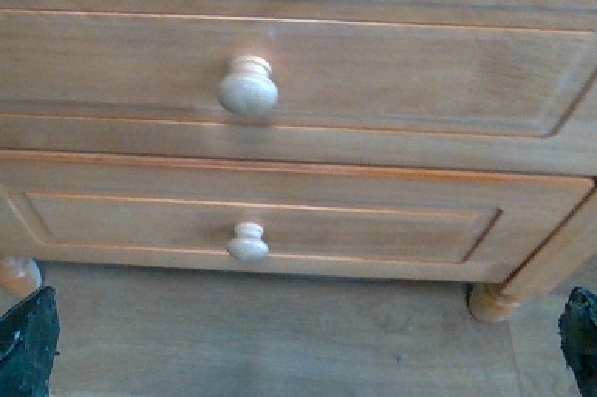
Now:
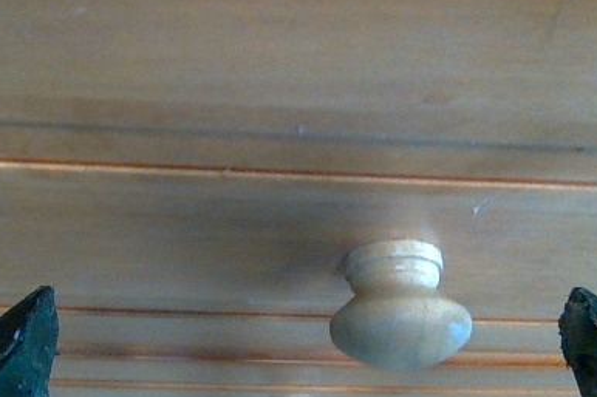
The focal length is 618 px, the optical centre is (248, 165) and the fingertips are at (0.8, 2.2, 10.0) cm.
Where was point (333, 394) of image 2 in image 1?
[270, 212]
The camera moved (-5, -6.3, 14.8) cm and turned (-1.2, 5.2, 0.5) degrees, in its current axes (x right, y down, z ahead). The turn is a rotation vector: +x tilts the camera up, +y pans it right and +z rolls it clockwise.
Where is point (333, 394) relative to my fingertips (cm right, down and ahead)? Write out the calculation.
Same point in image 1: (270, 212)
Lens distortion: small
Corrected for the turn = (270, 212) rotated by (1.2, -5.2, -0.5) degrees = (214, 199)
Shift in y = 199 - 394 = -195 px
Pixels from centre = 199 - 165 = 34 px
Depth = (focal length * move down - pixels from centre * move ahead) / shift = (618 * (-6.3) - 34 * 14.8) / (-195) = (-3893.4 - 503.2) / (-195) = -4396.6 / (-195) = 22.5 cm
Right of the camera = (x - centre x) * depth / focal length = (333 - 248) * 22.5 / 618 = 3.1 cm
Down from the camera = (y - centre y) * depth / focal length = (394 - 165) * 22.5 / 618 = 8.3 cm
From the fingertips = (right, down, depth) - fingertips = (3.1, 8.3, 22.5) - (0.8, 2.2, 10.0) = (2.3, 6.1, 12.5) cm
Between the fingers? no
